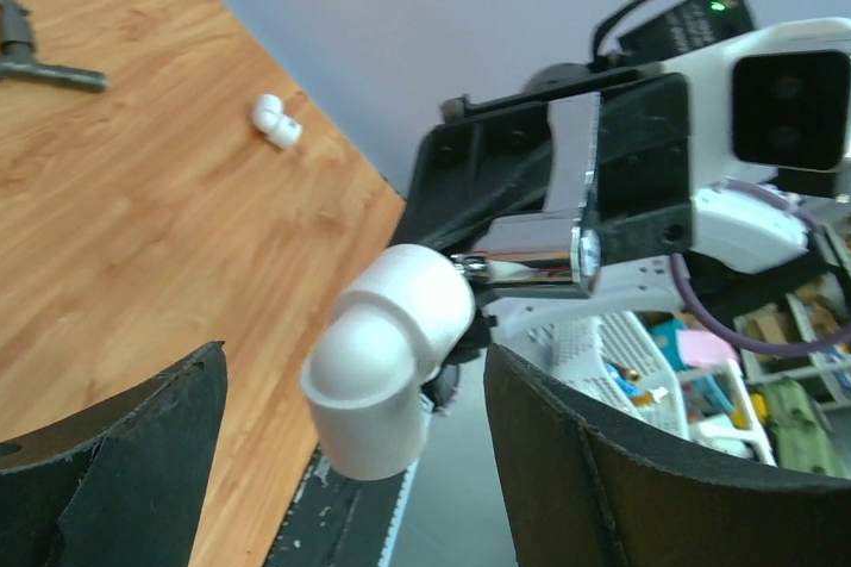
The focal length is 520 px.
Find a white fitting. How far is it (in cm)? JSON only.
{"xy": [404, 310], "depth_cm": 14.3}
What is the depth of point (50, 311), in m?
0.405
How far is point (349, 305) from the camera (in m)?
0.154
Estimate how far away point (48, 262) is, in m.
0.418
